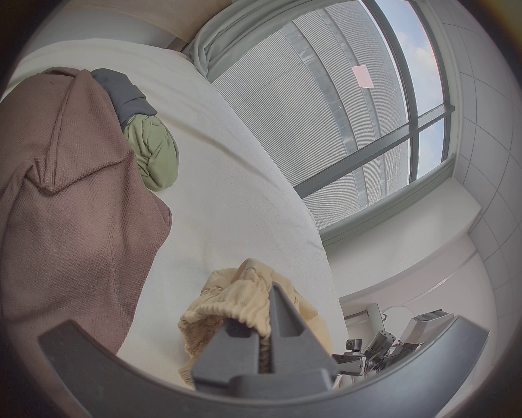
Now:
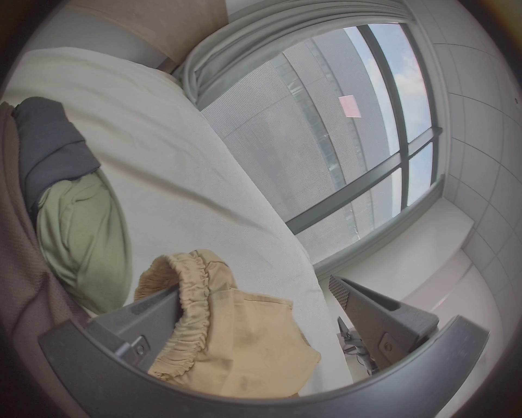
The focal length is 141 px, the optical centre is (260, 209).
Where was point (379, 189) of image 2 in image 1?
[387, 161]
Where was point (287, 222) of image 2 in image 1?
[295, 186]
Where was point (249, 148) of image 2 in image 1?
[259, 114]
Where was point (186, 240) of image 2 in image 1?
[210, 168]
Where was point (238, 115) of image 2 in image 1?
[248, 84]
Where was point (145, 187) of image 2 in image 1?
[182, 132]
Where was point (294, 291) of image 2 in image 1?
[295, 235]
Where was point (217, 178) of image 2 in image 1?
[230, 135]
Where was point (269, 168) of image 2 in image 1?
[279, 133]
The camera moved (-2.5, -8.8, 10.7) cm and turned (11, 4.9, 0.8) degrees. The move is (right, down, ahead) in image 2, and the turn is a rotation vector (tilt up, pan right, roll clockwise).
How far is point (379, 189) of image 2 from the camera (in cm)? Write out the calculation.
Match in image 1: (387, 161)
Lens distortion: too large to triangulate
Estimated depth ~ 124.2 cm
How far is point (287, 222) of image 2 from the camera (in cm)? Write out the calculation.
Match in image 1: (295, 186)
Lens distortion: small
Without the rotation = (295, 186) rotated by (-11, -4.9, -0.8) degrees = (282, 213)
Parallax in y = 213 - 222 = -9 px, too small to triangulate
Estimated depth ~ 145.7 cm
